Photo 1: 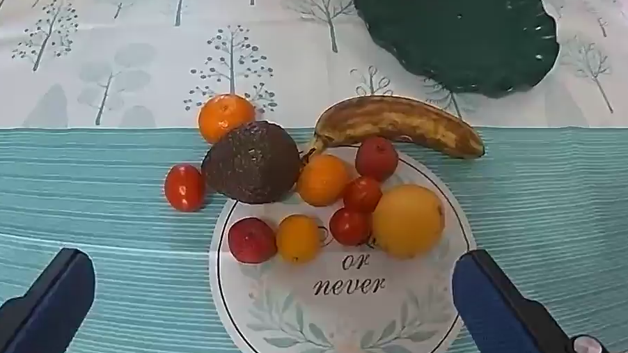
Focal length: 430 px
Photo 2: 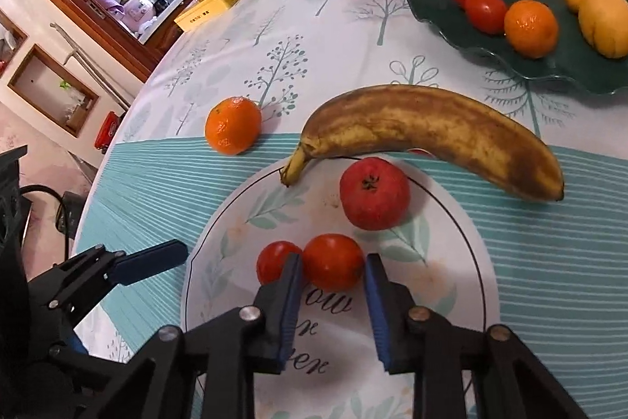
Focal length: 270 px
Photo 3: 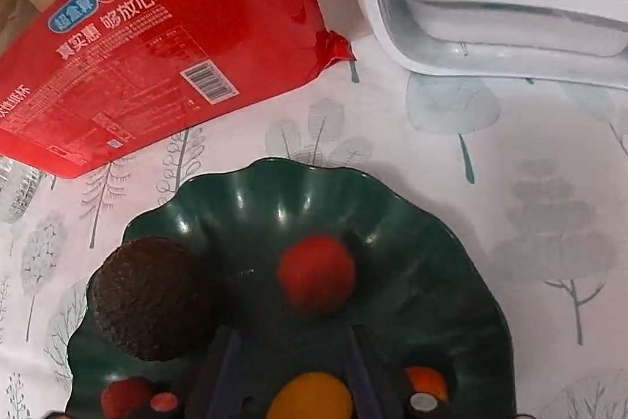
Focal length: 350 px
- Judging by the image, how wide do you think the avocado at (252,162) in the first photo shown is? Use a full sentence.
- The estimated width of the avocado at (252,162) in the first photo shown is 6.5 cm.
